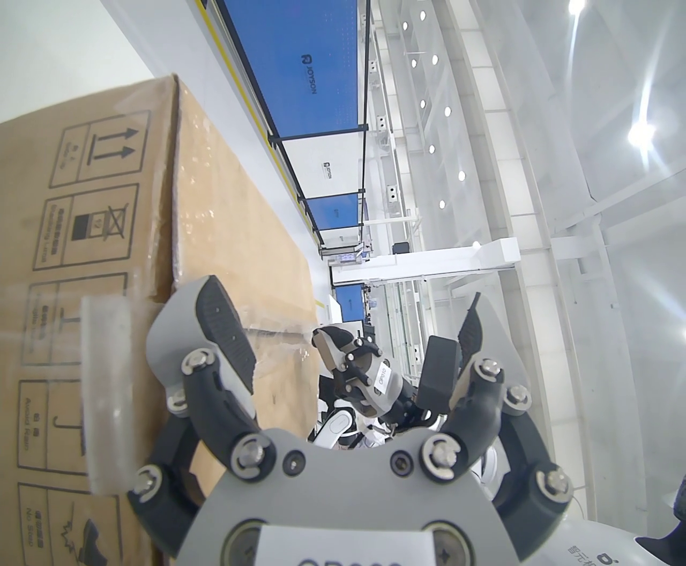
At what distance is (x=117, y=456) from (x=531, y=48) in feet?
22.34

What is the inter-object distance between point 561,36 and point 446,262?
4.39 meters

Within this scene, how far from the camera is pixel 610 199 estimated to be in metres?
3.56

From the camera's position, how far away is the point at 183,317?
0.08 metres

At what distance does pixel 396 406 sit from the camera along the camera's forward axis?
0.968ft

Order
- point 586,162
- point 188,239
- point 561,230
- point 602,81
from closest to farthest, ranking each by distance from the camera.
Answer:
point 188,239 → point 602,81 → point 586,162 → point 561,230

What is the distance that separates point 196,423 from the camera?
0.07 metres

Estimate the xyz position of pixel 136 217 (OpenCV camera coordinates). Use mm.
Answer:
(-85, -26, 98)

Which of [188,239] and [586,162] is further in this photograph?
[586,162]

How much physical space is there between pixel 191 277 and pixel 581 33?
19.910 feet

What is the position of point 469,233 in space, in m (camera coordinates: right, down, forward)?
(2.883, -1.194, 6.104)

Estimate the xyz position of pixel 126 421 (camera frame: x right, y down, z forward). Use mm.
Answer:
(-74, 46, 80)

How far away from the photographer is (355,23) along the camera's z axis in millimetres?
1837

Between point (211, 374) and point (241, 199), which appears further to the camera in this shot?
point (241, 199)

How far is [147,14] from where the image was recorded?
1.07m

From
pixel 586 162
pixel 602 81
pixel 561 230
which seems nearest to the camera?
pixel 602 81

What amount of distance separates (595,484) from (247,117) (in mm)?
7832

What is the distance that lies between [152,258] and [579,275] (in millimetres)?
5909

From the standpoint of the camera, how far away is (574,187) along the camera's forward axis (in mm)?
4096

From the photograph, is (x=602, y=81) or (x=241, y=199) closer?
(x=241, y=199)

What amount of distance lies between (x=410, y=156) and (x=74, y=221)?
8031mm

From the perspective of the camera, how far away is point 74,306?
9.1cm

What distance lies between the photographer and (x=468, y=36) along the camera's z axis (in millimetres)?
5101
